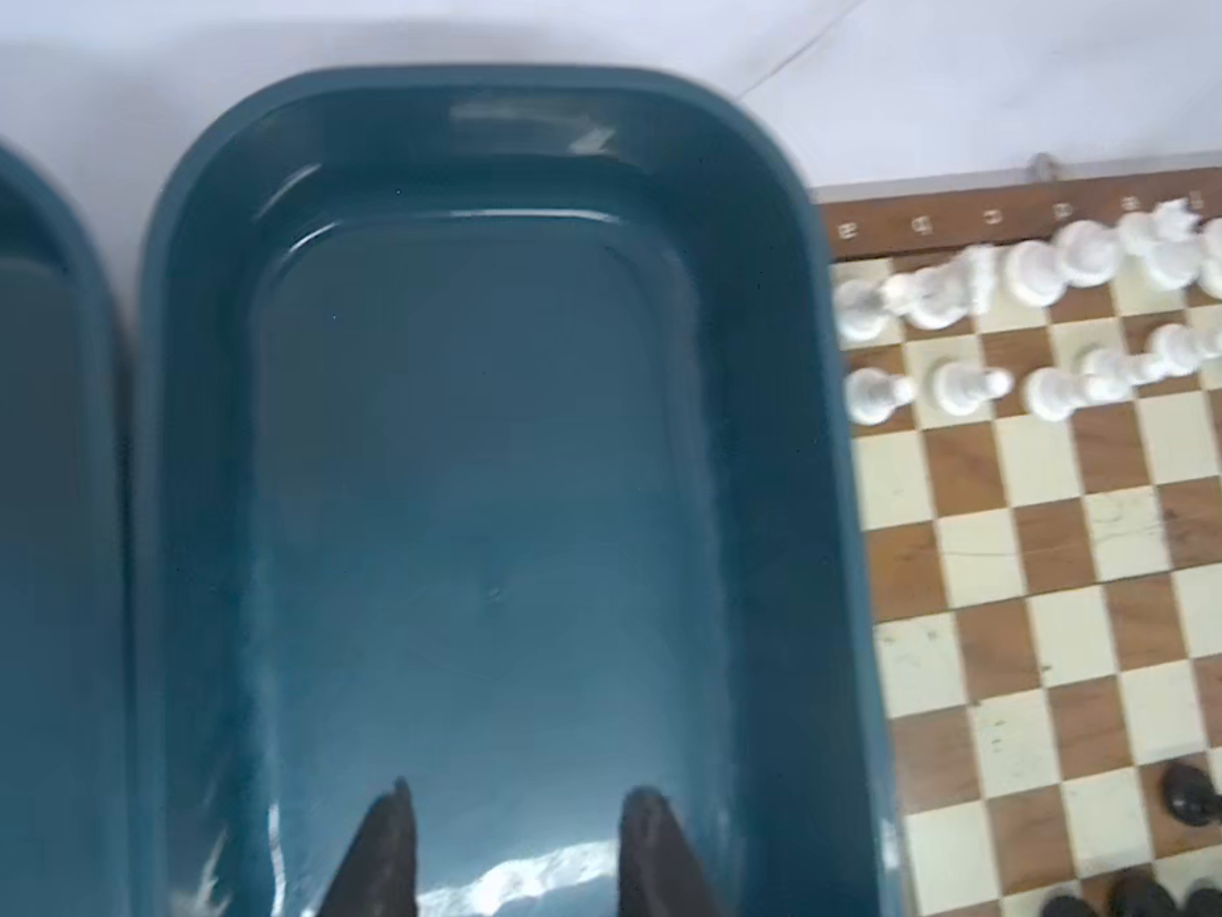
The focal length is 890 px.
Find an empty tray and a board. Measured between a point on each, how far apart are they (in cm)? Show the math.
Empty tray: pixel (475, 91), depth ≈ 21.6 cm
Board: pixel (1189, 560), depth ≈ 27.9 cm
Difference in the image plane ≈ 25.2 cm
Depth difference = 27.9 - 21.6 = 6.3 cm
Straight-line distance = √(difference in the image plane² + depth difference²) = √(25.2² + 6.3²) = 26.0 cm
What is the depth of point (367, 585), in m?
0.254
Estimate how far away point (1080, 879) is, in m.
0.260
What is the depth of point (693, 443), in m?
0.274
